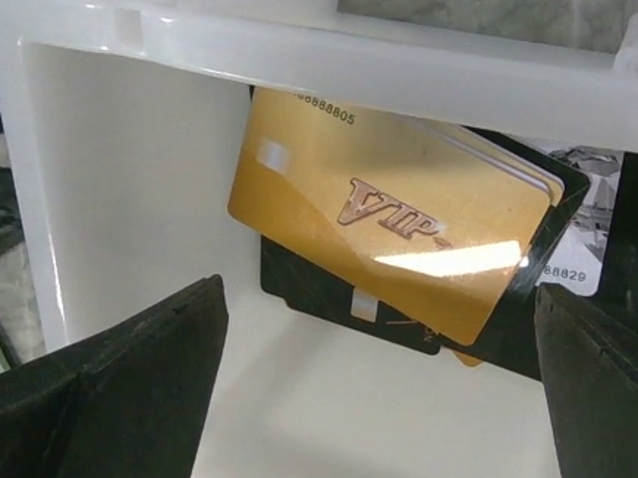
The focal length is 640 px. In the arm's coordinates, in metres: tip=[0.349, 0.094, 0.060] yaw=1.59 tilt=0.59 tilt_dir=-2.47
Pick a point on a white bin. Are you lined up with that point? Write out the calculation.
White bin: at (374, 459)
Where the gripper would land: (430, 233)
Offset right in the picture ≈ -0.007 m
Offset up in the picture ≈ -0.062 m
Picture right, in the arm's axes = (cos(yaw), sin(yaw)) = (cos(1.59), sin(1.59)) = (-0.019, 1.000)
Picture up, in the arm's axes = (-sin(yaw), cos(yaw)) = (-1.000, -0.019)
Move = offset right * picture right + offset up * picture up = -0.007 * (-0.019, 1.000) + (-0.062) * (-1.000, -0.019) = (0.062, -0.006) m
New position = tip + move = (0.349, 0.094) + (0.062, -0.006) = (0.411, 0.088) m
Distance to move = sqrt(0.062^2 + (-0.006)^2) = 0.062 m
Lined up (within 0.02 m)? 0.062 >= 0.02, so no
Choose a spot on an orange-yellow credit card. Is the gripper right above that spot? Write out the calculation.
Orange-yellow credit card: at (361, 188)
Where the gripper would land: (430, 233)
Offset right in the picture ≈ -0.021 m
Offset up in the picture ≈ 0.010 m
Picture right, in the arm's axes = (cos(yaw), sin(yaw)) = (cos(1.59), sin(1.59)) = (-0.019, 1.000)
Picture up, in the arm's axes = (-sin(yaw), cos(yaw)) = (-1.000, -0.019)
Move = offset right * picture right + offset up * picture up = -0.021 * (-0.019, 1.000) + 0.010 * (-1.000, -0.019) = (-0.010, -0.021) m
New position = tip + move = (0.349, 0.094) + (-0.010, -0.021) = (0.339, 0.073) m
Distance to move = sqrt((-0.010)^2 + (-0.021)^2) = 0.023 m
Lined up (within 0.02 m)? 0.023 >= 0.02, so no
